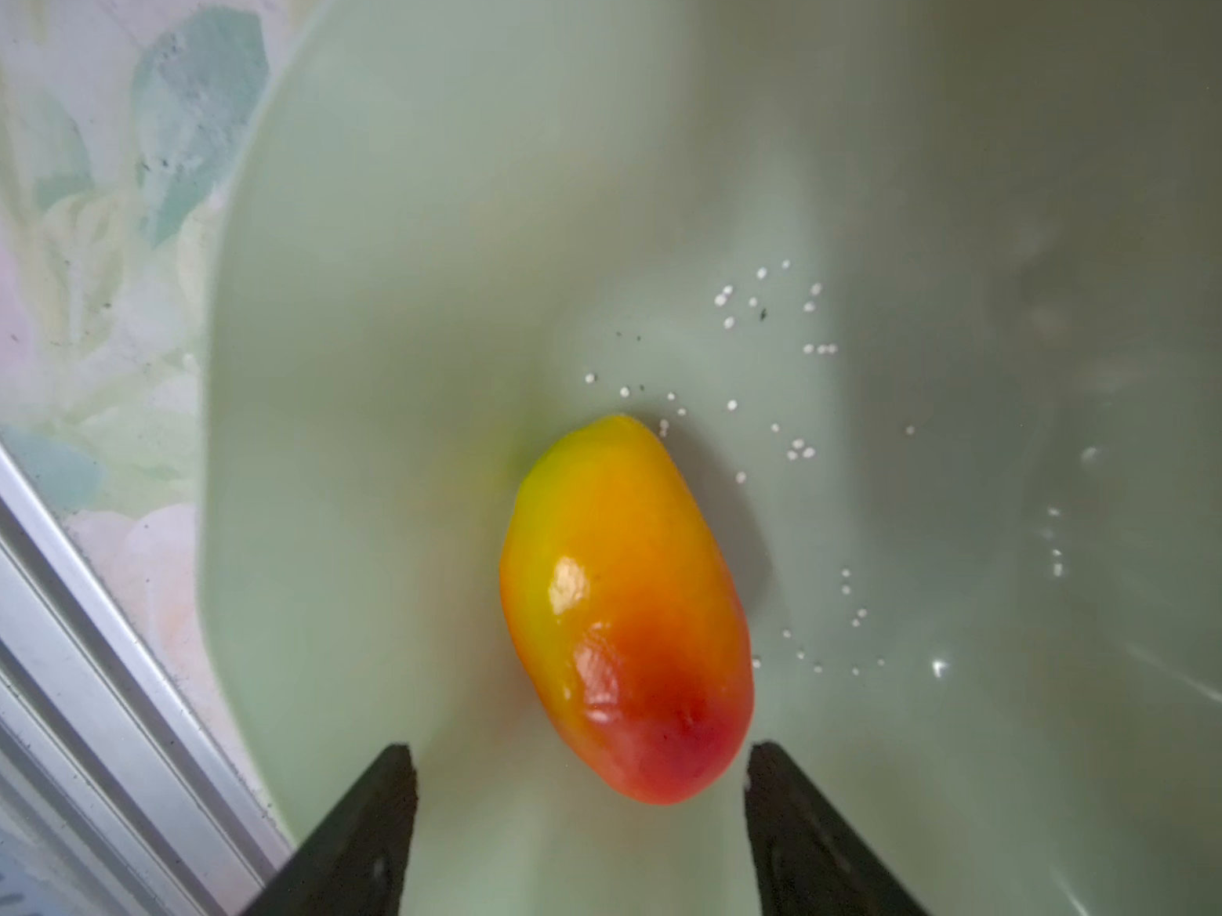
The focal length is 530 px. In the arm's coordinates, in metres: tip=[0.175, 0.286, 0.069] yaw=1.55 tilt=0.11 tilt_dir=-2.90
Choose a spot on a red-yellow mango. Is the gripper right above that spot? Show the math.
Red-yellow mango: pixel (624, 612)
Going straight down, the gripper lands at: (579, 595)
Error right in the image ≈ 0.008 m
Error up in the image ≈ 0.024 m (measured in the arm's xy plane; from this camera angle, the point appears below the landing spot)
Image right, in the arm's axes = (cos(yaw), sin(yaw)) = (cos(1.55), sin(1.55)) = (0.021, 1.000)
Image up, in the arm's axes = (-sin(yaw), cos(yaw)) = (-1.000, 0.021)
Move = error right × image right + error up × image up = 0.008 × (0.021, 1.000) + 0.024 × (-1.000, 0.021) = (-0.024, 0.009) m
Goal = tip + move = (0.175, 0.286) + (-0.024, 0.009) = (0.151, 0.295) m
Distance to move = √((-0.024)² + 0.009²) = 0.026 m
Lined up (within 0.02 m)? 0.026 ≥ 0.02, so no
